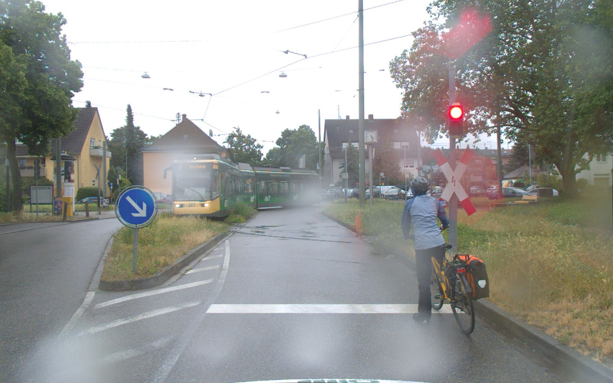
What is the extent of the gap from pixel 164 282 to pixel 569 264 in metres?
6.08

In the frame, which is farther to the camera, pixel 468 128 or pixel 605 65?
pixel 468 128

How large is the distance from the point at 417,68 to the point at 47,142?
2747 cm

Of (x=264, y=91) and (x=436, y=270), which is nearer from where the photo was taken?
(x=436, y=270)

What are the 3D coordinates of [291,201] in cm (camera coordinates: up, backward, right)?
(-110, -4471, -174)

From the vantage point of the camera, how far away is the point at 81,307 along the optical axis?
26.7 ft

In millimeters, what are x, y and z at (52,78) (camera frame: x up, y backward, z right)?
(5902, -29034, -14590)

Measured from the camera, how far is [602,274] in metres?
6.52

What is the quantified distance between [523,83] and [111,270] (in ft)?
112

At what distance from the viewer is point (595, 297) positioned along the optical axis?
20.2 ft

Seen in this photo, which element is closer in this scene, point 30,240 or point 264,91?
point 30,240

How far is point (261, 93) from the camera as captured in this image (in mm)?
24030

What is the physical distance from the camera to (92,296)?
316 inches

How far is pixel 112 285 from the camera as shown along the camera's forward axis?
803 cm

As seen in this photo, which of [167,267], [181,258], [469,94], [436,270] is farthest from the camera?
[469,94]

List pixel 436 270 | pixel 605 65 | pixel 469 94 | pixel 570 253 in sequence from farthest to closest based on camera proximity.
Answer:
pixel 469 94 → pixel 605 65 → pixel 570 253 → pixel 436 270

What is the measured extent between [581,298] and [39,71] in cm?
3015

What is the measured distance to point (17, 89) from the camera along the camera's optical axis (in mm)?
25558

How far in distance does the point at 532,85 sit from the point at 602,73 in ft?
44.6

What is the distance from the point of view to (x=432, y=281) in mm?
5925

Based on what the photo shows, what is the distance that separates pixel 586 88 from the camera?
23.2m

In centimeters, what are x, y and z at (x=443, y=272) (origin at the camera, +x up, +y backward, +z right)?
(-96, -618, 158)

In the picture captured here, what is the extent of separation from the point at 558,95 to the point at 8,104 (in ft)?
93.8
